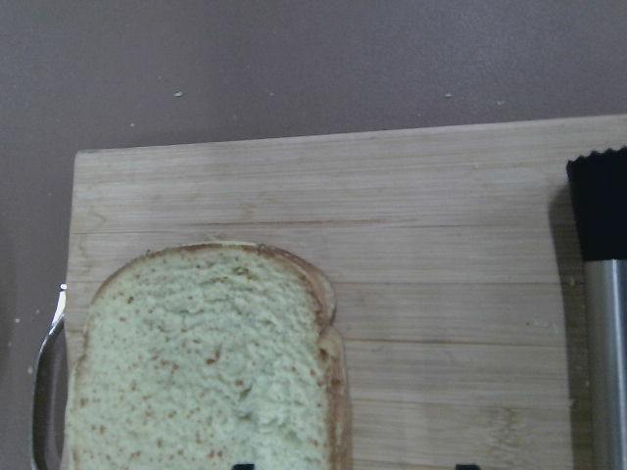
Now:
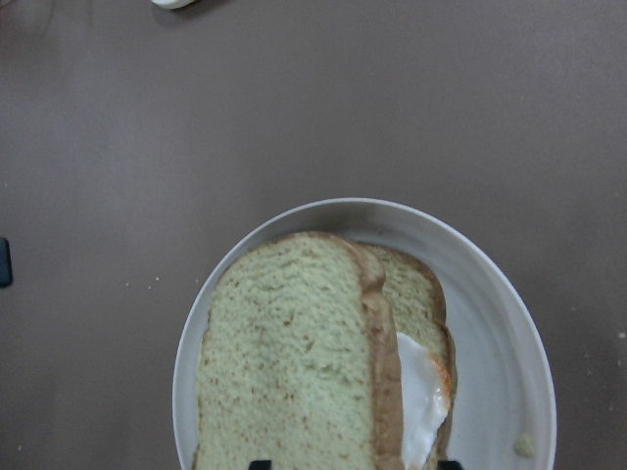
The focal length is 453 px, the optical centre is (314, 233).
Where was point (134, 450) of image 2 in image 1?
out of view
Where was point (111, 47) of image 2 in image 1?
out of view
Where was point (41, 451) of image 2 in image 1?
out of view
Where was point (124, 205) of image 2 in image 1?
out of view
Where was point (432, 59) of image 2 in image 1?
out of view
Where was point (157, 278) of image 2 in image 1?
out of view
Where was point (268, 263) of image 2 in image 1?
moved
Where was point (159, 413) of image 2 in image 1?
out of view
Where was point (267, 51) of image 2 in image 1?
out of view
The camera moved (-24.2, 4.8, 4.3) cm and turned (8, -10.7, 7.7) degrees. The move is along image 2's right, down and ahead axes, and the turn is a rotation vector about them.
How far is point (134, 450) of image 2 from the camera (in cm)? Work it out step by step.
Same point in image 1: out of view, so can't triangulate
Estimated depth ≈ 30.2 cm
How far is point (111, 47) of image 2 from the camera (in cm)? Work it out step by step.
Same point in image 1: out of view, so can't triangulate
Estimated depth ≈ 40.7 cm
